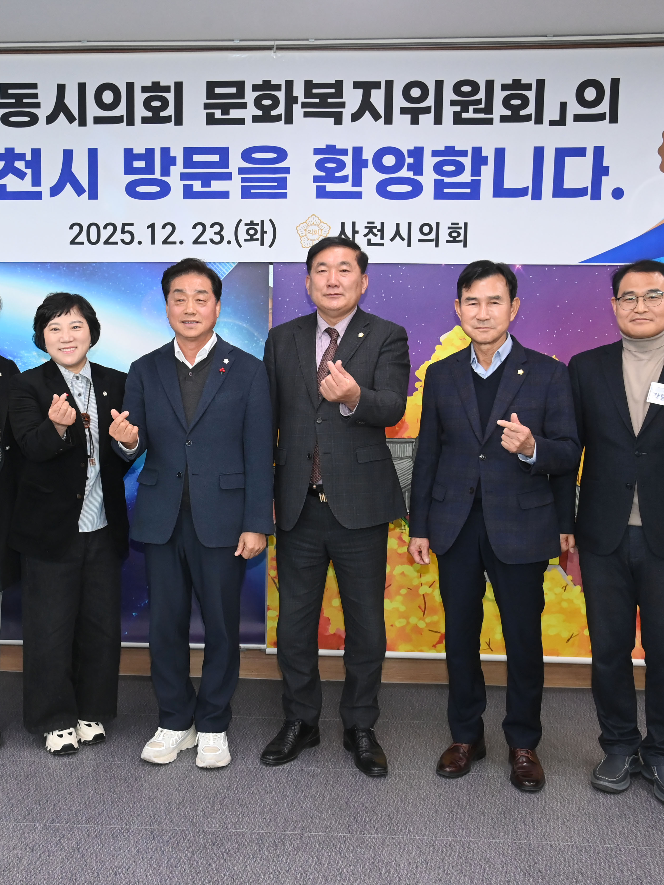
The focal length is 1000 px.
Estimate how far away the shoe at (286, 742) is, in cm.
345.6
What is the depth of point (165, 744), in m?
3.417
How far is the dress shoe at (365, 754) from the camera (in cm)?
339.7
